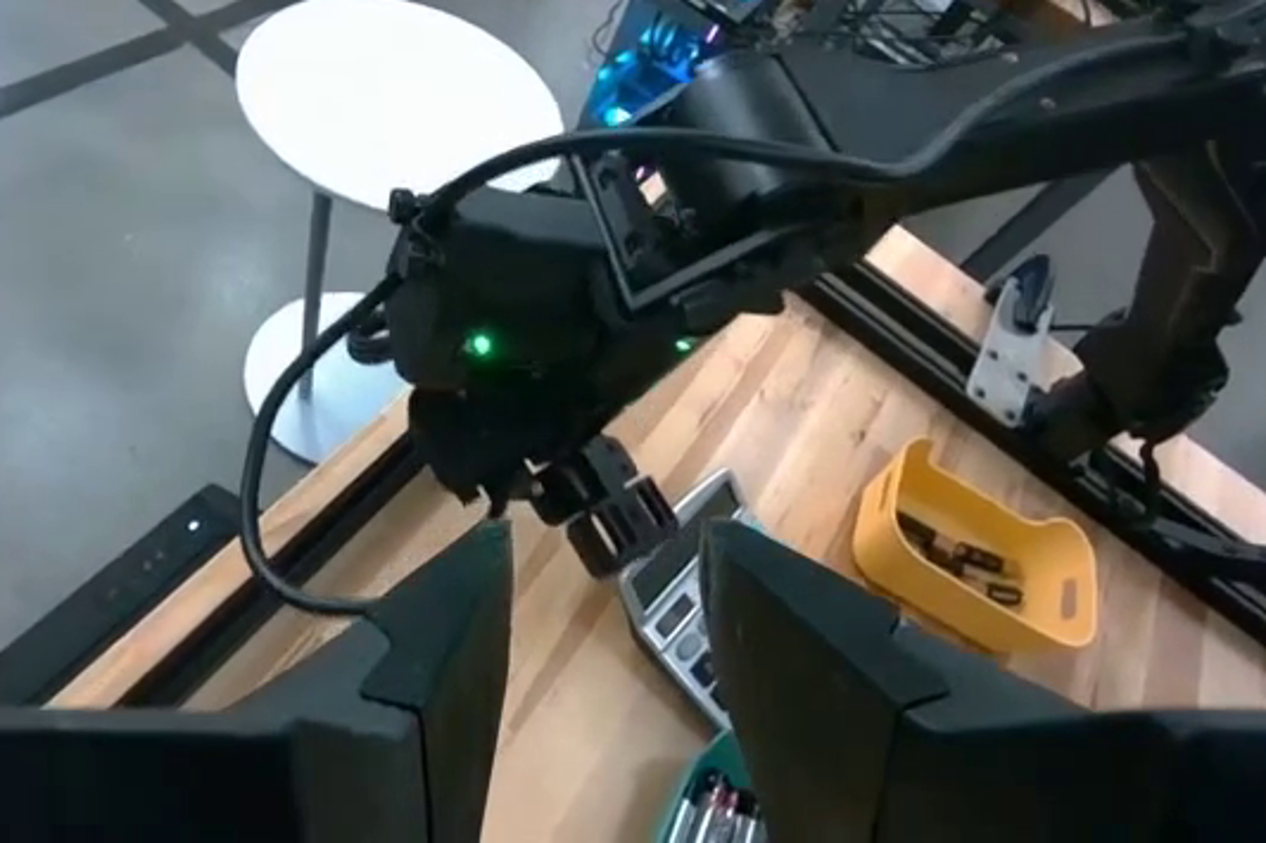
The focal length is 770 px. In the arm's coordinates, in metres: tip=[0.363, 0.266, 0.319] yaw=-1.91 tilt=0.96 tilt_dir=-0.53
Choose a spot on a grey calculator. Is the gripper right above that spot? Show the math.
Grey calculator: at (661, 580)
Going straight down, the gripper lands at: (395, 824)
Gap right in the picture ≈ 0.137 m
Gap up in the picture ≈ 0.128 m
Picture right, in the arm's axes = (cos(yaw), sin(yaw)) = (cos(-1.91), sin(-1.91)) = (-0.333, -0.943)
Picture up, in the arm's axes = (-sin(yaw), cos(yaw)) = (0.943, -0.333)
Move = gap right × picture right + gap up × picture up = 0.137 × (-0.333, -0.943) + 0.128 × (0.943, -0.333) = (0.075, -0.172) m
Target = tip + move = (0.363, 0.266) + (0.075, -0.172) = (0.438, 0.094) m
Length of the move = √(0.075² + (-0.172)²) = 0.188 m
Lined up (within 0.02 m)? 0.188 ≥ 0.02, so no
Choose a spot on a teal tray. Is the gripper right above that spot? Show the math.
Teal tray: at (718, 758)
Going straight down, the gripper lands at: (395, 824)
Gap right in the picture ≈ 0.170 m
Gap up in the picture ≈ 0.036 m
Picture right, in the arm's axes = (cos(yaw), sin(yaw)) = (cos(-1.91), sin(-1.91)) = (-0.333, -0.943)
Picture up, in the arm's axes = (-sin(yaw), cos(yaw)) = (0.943, -0.333)
Move = gap right × picture right + gap up × picture up = 0.170 × (-0.333, -0.943) + 0.036 × (0.943, -0.333) = (-0.023, -0.172) m
Target = tip + move = (0.363, 0.266) + (-0.023, -0.172) = (0.340, 0.094) m
Length of the move = √((-0.023)² + (-0.172)²) = 0.174 m
Lined up (within 0.02 m)? 0.174 ≥ 0.02, so no
